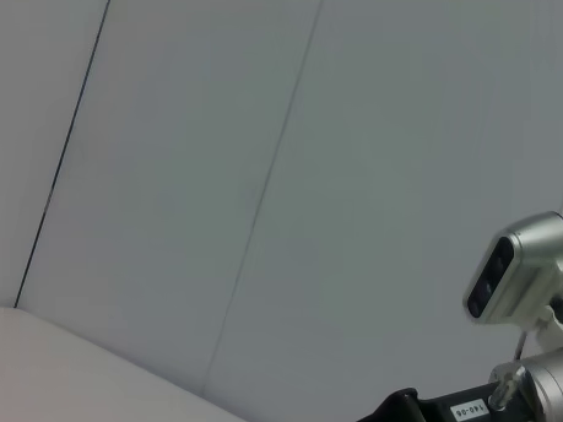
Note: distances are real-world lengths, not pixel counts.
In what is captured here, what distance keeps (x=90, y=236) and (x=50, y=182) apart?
12.2cm

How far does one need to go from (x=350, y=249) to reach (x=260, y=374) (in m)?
0.203

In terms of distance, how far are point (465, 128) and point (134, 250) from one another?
0.511 metres

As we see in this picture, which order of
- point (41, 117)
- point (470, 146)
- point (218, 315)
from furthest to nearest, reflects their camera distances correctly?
point (41, 117)
point (218, 315)
point (470, 146)

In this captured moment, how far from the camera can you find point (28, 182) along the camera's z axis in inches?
45.77

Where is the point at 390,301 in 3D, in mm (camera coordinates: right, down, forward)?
(132, 109, 909)

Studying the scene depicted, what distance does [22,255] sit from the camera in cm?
118.6

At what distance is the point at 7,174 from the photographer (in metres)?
1.128

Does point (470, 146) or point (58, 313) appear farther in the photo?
point (58, 313)

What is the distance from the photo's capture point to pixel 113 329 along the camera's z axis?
43.39 inches

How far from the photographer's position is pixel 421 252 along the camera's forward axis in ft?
2.960

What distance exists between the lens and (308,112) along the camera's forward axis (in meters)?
1.015

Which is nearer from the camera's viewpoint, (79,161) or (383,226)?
(383,226)

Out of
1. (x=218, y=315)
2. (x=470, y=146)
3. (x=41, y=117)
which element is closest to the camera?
(x=470, y=146)

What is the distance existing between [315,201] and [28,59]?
491 millimetres

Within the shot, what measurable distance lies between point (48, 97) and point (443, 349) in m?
0.705

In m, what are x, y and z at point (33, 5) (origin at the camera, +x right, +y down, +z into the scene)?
(-0.364, -0.302, 1.100)

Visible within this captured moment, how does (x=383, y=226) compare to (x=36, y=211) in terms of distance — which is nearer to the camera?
(x=383, y=226)

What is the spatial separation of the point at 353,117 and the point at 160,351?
42.6 cm

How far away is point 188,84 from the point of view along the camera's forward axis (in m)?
1.123

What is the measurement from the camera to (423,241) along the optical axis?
0.903 m

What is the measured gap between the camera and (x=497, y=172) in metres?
0.878

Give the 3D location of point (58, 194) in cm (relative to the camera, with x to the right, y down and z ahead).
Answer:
(-36.3, -2.7, 120.7)
